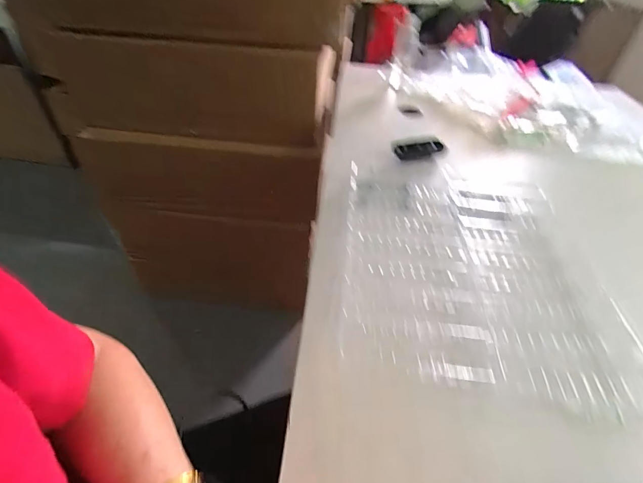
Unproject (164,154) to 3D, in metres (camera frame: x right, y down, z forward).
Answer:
(-0.425, -0.232, 0.963)

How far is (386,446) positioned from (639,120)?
3.083ft

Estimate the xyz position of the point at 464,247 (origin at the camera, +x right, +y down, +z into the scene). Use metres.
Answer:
(0.200, 0.009, 0.501)

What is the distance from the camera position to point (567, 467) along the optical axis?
1.041 ft

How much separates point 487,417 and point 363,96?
0.871m

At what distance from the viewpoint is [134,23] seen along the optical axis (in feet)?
2.551

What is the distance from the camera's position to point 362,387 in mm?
375

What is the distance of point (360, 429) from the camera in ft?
1.136

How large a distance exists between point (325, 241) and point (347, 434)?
0.261 metres

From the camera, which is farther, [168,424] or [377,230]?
[377,230]

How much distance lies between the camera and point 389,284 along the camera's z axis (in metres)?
0.473

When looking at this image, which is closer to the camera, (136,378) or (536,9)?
(136,378)

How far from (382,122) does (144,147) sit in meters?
0.634

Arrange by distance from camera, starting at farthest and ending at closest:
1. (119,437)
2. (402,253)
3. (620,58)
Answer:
(620,58)
(402,253)
(119,437)

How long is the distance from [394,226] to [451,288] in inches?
5.45

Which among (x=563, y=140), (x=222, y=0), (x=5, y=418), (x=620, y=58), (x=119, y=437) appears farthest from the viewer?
(x=620, y=58)

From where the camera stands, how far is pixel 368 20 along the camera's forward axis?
2.455m

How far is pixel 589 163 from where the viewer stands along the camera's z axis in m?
0.780

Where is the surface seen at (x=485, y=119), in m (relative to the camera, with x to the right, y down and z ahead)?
(0.394, -0.291, 0.873)

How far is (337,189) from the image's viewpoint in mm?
636

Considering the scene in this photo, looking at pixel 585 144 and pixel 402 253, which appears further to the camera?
pixel 585 144

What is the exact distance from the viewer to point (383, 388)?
1.226ft

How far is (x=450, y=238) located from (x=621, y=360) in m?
0.236
